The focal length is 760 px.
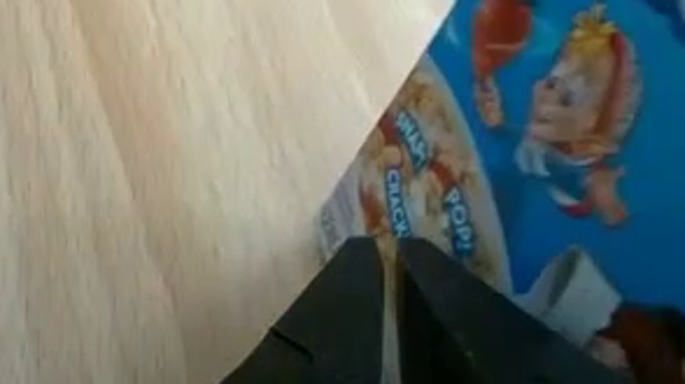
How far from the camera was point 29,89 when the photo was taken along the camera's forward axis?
0.14 m

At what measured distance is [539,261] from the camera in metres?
0.09

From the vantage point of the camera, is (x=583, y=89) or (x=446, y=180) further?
(x=446, y=180)

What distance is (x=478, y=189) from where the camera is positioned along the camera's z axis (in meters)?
0.10

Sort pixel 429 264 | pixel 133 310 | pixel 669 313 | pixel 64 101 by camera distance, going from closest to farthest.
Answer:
1. pixel 669 313
2. pixel 429 264
3. pixel 133 310
4. pixel 64 101

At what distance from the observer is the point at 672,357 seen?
0.07 m

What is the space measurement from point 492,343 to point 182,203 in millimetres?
76

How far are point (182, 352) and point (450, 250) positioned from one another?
45mm

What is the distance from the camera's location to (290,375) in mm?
68

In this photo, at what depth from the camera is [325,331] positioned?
7.7 cm

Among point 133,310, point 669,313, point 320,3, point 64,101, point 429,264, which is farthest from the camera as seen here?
point 320,3

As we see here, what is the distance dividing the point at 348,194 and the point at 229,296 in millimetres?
26

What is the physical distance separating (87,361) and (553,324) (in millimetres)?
66

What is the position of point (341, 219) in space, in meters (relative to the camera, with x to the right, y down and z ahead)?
(0.000, 0.005, 0.134)

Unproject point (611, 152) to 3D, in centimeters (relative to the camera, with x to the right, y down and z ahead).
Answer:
(2.9, -0.4, 8.2)

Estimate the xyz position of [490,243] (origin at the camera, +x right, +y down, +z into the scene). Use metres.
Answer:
(0.019, 0.006, 0.098)

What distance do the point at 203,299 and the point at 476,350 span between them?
63 millimetres

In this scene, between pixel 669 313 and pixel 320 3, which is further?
pixel 320 3

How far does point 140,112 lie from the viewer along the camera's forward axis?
0.14 meters

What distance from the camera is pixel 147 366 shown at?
0.11m

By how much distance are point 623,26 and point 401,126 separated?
43 mm

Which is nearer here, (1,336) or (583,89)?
(583,89)

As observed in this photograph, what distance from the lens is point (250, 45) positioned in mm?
169
